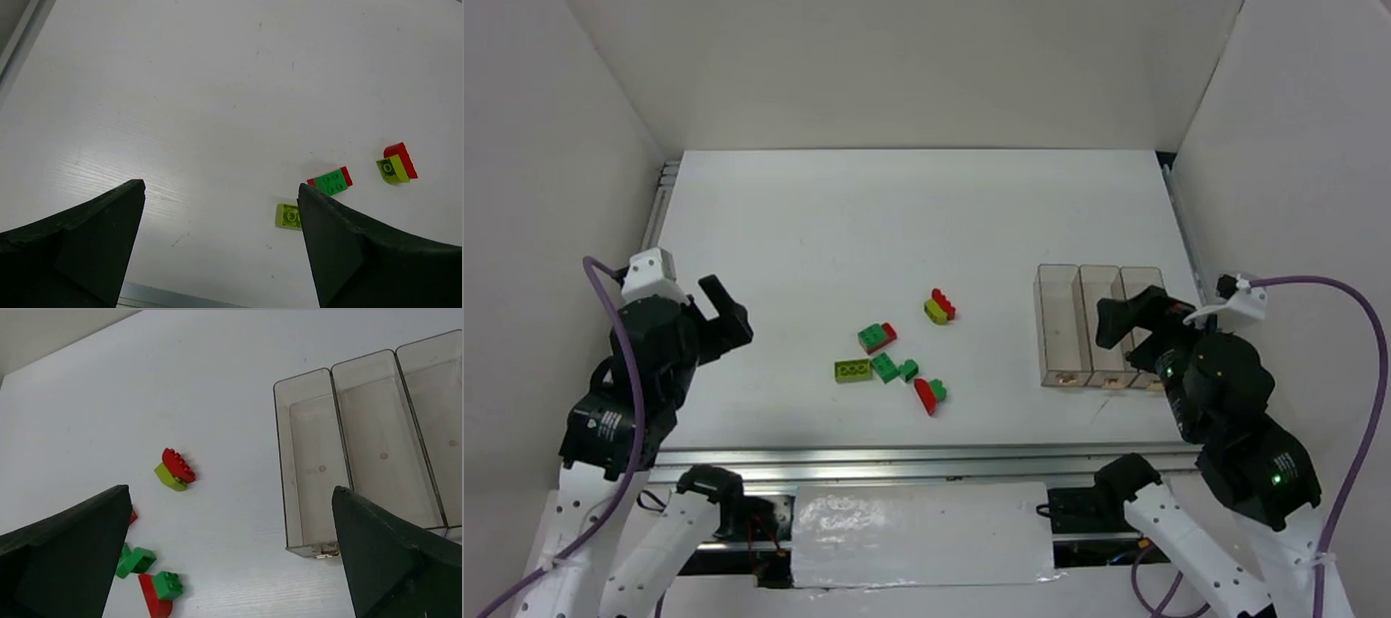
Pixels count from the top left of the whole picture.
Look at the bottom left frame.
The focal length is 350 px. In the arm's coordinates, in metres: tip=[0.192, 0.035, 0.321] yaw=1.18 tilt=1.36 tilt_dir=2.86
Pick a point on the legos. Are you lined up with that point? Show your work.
Legos: at (174, 470)
Spot straight below the gripper: (358, 577)
Offset right in the image ≈ -0.241 m
Offset up in the image ≈ 0.158 m
Image right, in the arm's axes = (cos(yaw), sin(yaw)) = (cos(1.18), sin(1.18)) = (0.381, 0.925)
Image up, in the arm's axes = (-sin(yaw), cos(yaw)) = (-0.925, 0.381)
Move = offset right · image right + offset up · image up = -0.241 · (0.381, 0.925) + 0.158 · (-0.925, 0.381) = (-0.238, -0.163) m
New position = tip + move = (0.192, 0.035) + (-0.238, -0.163) = (-0.046, -0.128) m
Length of the move = √((-0.238)² + (-0.163)²) = 0.288 m
Lined up (within 0.02 m)? 0.288 ≥ 0.02, so no
